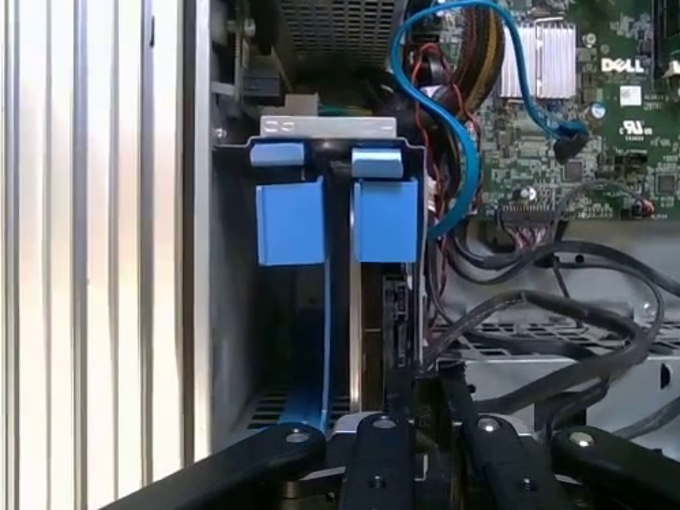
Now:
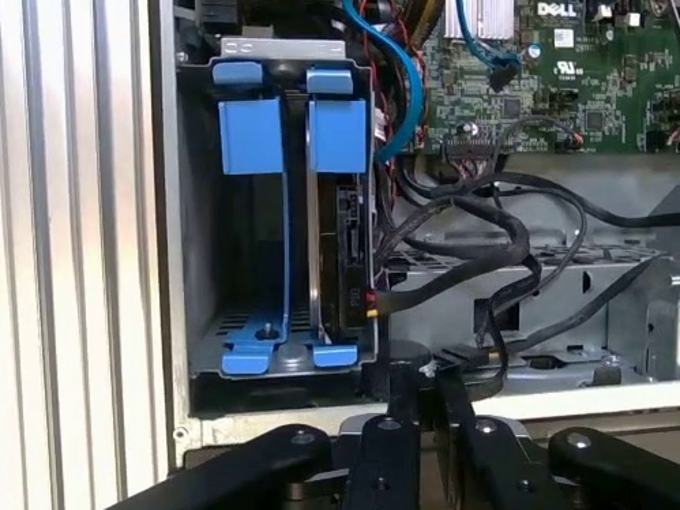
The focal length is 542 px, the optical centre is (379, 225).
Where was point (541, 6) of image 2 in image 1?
[605, 62]
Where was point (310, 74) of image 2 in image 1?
[356, 155]
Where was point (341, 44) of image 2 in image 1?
[391, 121]
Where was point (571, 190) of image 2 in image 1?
[640, 260]
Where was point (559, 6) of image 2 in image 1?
[625, 61]
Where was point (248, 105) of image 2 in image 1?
[288, 188]
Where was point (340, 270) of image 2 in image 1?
[384, 371]
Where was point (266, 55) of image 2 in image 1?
[309, 134]
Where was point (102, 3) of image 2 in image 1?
[150, 64]
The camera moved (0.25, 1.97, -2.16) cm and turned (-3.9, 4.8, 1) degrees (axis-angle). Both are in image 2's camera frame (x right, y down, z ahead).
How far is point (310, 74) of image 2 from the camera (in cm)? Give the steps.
Match in image 1: (356, 155)
Lens distortion: small
Corrected for the turn = (356, 155) rotated by (3.9, -4.8, -1) degrees = (308, 117)
Shift in y = 117 - 74 = 43 px
Pixels from centre = 117 - 225 = -108 px
Depth = (focal length * move down - pixels from centre * move ahead) / shift = (542 * 1.97 - (-108) * (-2.16)) / 43 = (1067.74 - 233.28) / 43 = 834.46 / 43 = 19.4 cm
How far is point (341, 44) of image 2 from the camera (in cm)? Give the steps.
Match in image 1: (391, 121)
Lens distortion: small
Corrected for the turn = (391, 121) rotated by (3.9, -4.8, -1) degrees = (343, 82)
Shift in y = 82 - 44 = 38 px
Pixels from centre = 82 - 225 = -143 px
Depth = (focal length * move down - pixels from centre * move ahead) / shift = (542 * 1.97 - (-143) * (-2.16)) / 38 = (1067.74 - 308.88) / 38 = 758.86 / 38 = 20.0 cm
